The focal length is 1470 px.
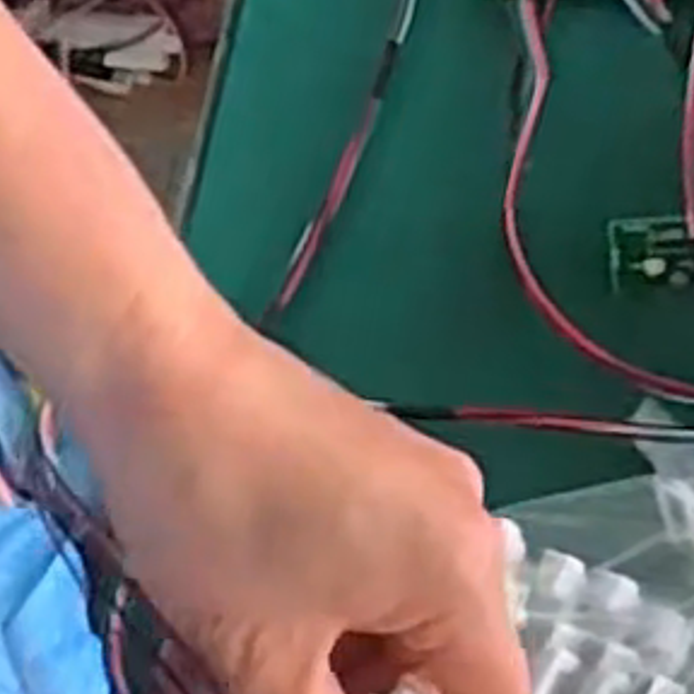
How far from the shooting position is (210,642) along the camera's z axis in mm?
293

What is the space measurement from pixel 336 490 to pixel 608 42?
0.254 m

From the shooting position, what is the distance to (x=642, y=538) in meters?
0.412

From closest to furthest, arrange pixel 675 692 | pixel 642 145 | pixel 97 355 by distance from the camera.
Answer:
pixel 97 355 < pixel 675 692 < pixel 642 145

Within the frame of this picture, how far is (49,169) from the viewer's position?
27.9 cm

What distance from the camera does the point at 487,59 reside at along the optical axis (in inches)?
19.60

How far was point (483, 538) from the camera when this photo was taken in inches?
11.77

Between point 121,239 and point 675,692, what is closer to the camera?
point 121,239

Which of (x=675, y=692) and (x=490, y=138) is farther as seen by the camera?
(x=490, y=138)

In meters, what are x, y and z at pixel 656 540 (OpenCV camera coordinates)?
(0.086, 0.054, 0.408)

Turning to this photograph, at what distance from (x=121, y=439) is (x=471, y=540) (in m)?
0.073

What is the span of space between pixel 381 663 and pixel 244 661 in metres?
0.048

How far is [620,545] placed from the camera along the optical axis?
1.371 feet

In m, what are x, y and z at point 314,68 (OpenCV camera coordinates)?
(-0.011, -0.094, 0.498)

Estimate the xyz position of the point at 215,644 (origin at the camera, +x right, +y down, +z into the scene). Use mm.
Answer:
(-26, 60, 293)

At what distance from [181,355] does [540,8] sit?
261mm

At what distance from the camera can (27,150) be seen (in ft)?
0.914

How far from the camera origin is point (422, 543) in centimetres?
29.2

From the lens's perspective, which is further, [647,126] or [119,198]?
[647,126]

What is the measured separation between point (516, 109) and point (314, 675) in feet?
0.818

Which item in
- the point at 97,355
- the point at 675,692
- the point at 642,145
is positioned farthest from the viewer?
the point at 642,145

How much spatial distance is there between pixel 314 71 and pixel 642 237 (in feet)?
0.403

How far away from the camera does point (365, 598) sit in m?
0.293
